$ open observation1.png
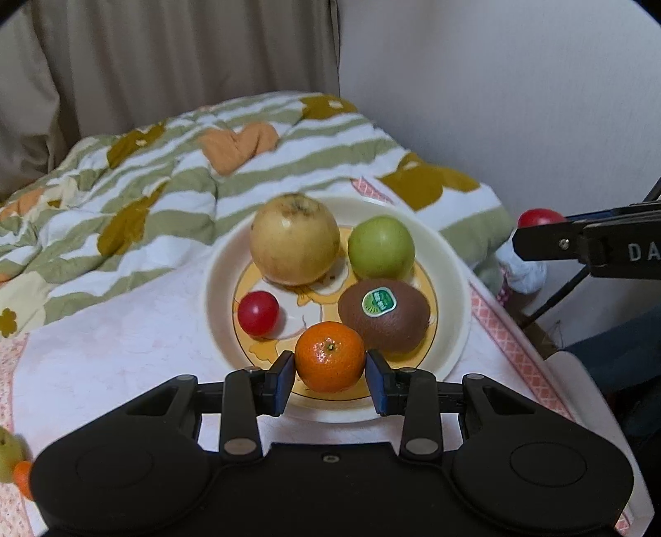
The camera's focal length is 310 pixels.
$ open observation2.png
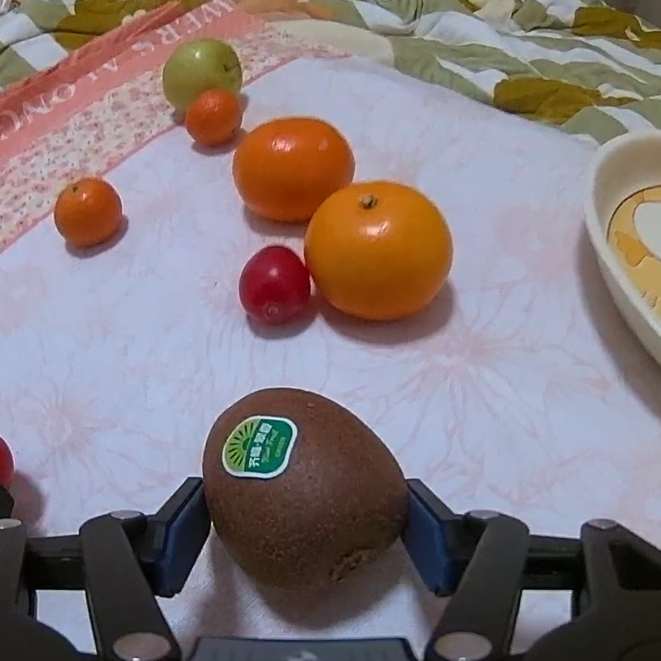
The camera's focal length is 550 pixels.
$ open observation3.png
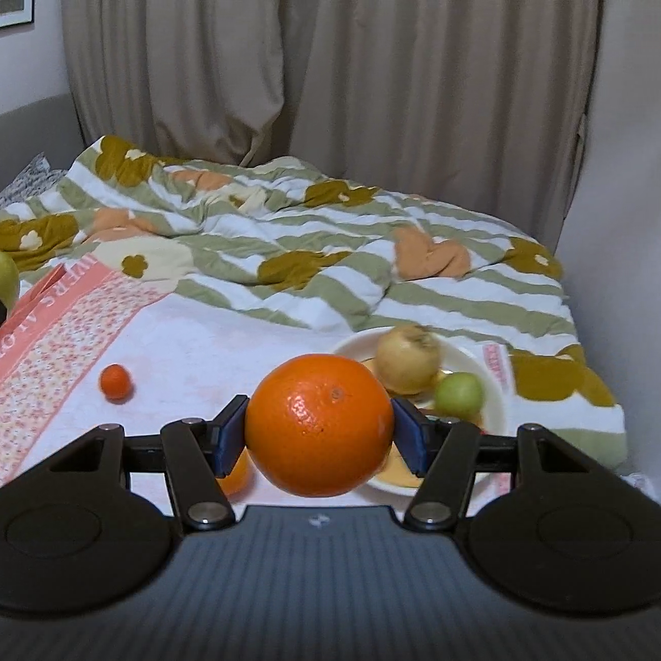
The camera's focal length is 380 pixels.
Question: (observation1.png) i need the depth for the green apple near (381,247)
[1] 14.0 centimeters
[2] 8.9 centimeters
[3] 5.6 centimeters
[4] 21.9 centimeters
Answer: [4] 21.9 centimeters

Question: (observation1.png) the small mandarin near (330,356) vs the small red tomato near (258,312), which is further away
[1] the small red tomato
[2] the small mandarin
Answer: [1] the small red tomato

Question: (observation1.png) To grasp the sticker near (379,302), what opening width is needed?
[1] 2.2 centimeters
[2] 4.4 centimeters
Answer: [1] 2.2 centimeters

